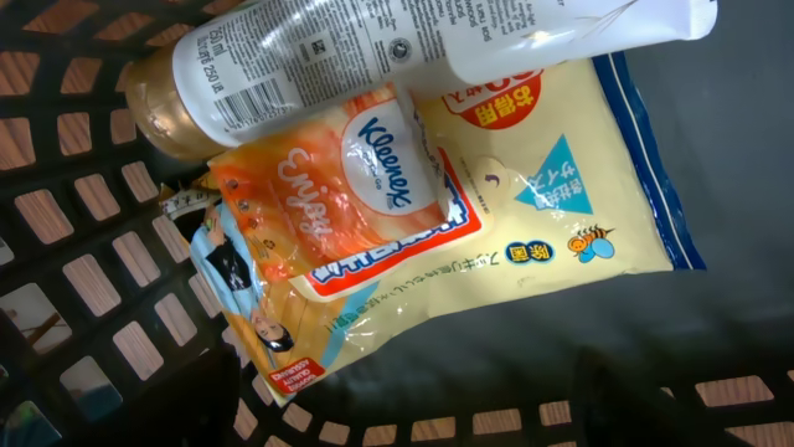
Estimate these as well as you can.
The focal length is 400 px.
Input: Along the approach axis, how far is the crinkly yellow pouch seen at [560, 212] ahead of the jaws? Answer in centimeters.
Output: The crinkly yellow pouch seen at [560, 212] is 7.6 centimeters ahead.
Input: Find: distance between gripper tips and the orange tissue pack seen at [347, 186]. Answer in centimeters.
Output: Estimated at 6.3 centimeters.
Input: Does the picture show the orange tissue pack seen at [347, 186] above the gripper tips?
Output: Yes.
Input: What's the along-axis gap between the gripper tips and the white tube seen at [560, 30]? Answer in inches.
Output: Something like 3.3 inches.
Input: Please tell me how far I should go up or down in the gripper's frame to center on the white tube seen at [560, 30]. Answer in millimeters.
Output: The up/down move of the end effector in its own frame that lines it up with the white tube seen at [560, 30] is 72 millimeters up.
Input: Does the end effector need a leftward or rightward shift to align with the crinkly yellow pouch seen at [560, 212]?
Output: The answer is right.
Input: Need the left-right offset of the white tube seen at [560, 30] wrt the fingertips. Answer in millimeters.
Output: Looks like 56 millimeters to the right.
